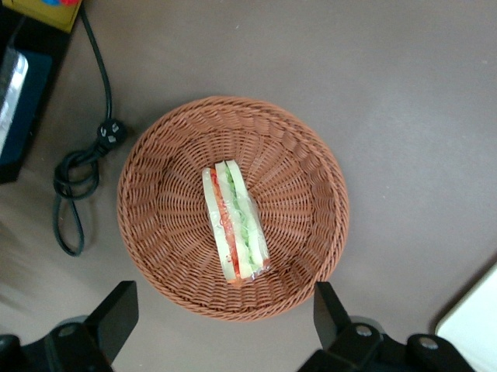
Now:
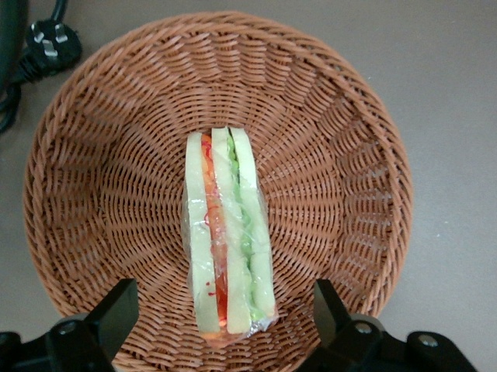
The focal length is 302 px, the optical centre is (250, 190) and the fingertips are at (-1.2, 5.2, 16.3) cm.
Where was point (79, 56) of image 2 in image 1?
[126, 136]
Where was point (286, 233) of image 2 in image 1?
[276, 217]
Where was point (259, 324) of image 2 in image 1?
[256, 272]
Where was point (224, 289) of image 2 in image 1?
[235, 258]
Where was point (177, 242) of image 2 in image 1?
[208, 236]
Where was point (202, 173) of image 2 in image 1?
[214, 195]
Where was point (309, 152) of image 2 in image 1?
[280, 162]
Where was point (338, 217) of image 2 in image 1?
[309, 199]
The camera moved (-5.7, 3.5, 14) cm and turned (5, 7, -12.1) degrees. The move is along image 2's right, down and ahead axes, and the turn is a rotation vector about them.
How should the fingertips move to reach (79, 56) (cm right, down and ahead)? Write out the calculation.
In image 1: (126, 136)
Lens distortion: small
With the camera's turn undone = (126, 136) rotated by (-5, -7, 12.1) degrees = (95, 131)
Parallax in y = 131 − 56 = 75 px
Pixels from centre = 131 − 190 = -59 px
Depth = (focal length × move down − pixels from centre × move ahead) / parallax = (302 × 3.5 − (-59) × 14) / 75 = (1057 − (-826)) / 75 = 1883 / 75 = 25.1 cm
Right of the camera ≈ -14.3 cm
Down from the camera ≈ -11.3 cm
From the fingertips = (right, down, depth) − fingertips = (-14.3, -11.3, 25.1) − (-1.2, 5.2, 16.3) = (-13.1, -16.5, 8.8) cm
Between the fingers? no
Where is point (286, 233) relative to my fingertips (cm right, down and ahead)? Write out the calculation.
In image 1: (276, 217)
Lens distortion: small
With the camera's turn undone = (276, 217) rotated by (-5, -7, 12.1) degrees = (230, 245)
Parallax in x = 230 − 286 = -56 px
Pixels from centre = 230 − 250 = -20 px
Depth = (focal length × move right − pixels from centre × move ahead) / parallax = (302 × (-5.7) − (-20) × 14) / (-56) = (-1721.4 − (-280)) / (-56) = -1441.4 / (-56) = 25.7 cm
Right of the camera = (x − centre x) × depth / focal length = (286 − 250) × 25.7 / 302 = 3.1 cm
Down from the camera = (y − centre y) × depth / focal length = (233 − 190) × 25.7 / 302 = 3.7 cm
From the fingertips = (right, down, depth) − fingertips = (3.1, 3.7, 25.7) − (-1.2, 5.2, 16.3) = (4.3, -1.5, 9.4) cm
Between the fingers? no
